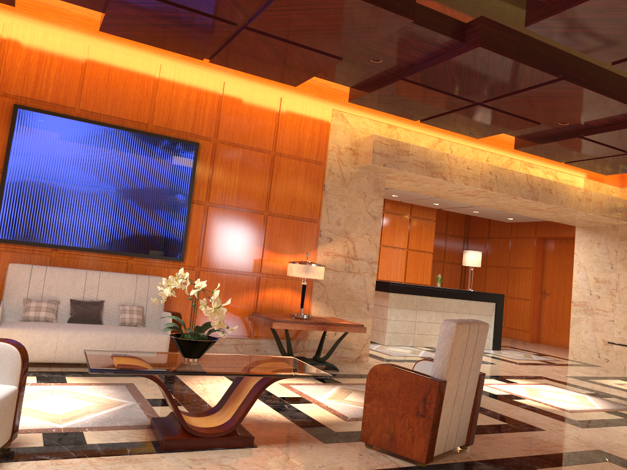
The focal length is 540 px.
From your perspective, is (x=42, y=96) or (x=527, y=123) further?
(x=527, y=123)

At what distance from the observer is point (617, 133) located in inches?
265

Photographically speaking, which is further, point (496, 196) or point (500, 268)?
point (500, 268)

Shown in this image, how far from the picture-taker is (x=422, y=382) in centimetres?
356

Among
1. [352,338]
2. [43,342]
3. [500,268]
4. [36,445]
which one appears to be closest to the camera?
[36,445]

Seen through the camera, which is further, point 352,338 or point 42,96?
point 352,338

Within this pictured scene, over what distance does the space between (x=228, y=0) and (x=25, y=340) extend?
3.58 metres

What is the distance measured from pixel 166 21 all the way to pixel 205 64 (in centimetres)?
185

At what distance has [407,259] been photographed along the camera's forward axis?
12955mm

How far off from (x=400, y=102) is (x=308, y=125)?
4.80 ft

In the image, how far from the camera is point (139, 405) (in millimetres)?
4241

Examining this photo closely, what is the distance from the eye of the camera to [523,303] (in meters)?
14.0

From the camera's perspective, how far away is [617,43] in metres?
4.41

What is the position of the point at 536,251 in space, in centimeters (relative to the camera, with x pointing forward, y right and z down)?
(1389, 571, 97)

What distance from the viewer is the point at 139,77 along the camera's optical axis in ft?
20.9

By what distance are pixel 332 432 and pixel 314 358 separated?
2685 mm

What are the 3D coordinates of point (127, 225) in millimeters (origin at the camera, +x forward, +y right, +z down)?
(6168, -2119, 139)

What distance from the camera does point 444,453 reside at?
386 cm

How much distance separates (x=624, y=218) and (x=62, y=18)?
9822mm

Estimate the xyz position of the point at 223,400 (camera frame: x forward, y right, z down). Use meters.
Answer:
(3.90, -0.65, 1.35)

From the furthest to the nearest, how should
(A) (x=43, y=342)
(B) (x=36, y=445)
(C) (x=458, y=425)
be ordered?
(A) (x=43, y=342)
(C) (x=458, y=425)
(B) (x=36, y=445)

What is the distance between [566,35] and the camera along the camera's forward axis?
4.36m

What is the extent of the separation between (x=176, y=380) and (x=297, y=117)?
3.74 m
